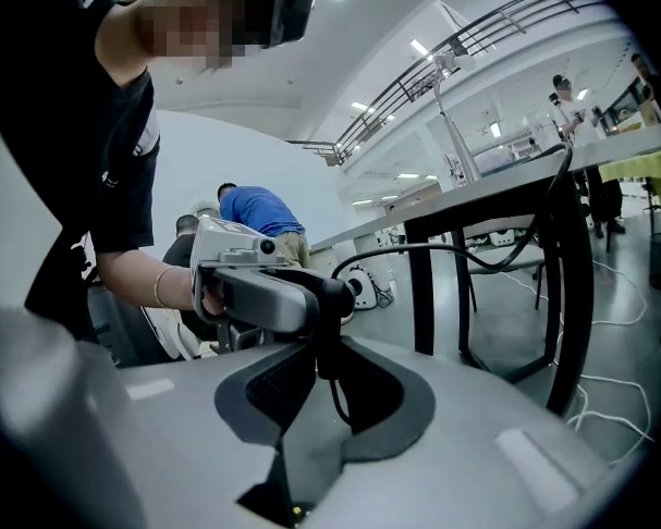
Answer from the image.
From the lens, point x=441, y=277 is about 1.71 meters away.
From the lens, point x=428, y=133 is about 2.17 meters away.
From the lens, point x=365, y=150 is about 3.37 meters away.
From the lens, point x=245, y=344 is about 0.15 meters away.
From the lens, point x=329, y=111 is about 3.93 meters away.
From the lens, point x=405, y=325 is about 1.15 meters away.
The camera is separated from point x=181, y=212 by 1.25 meters.
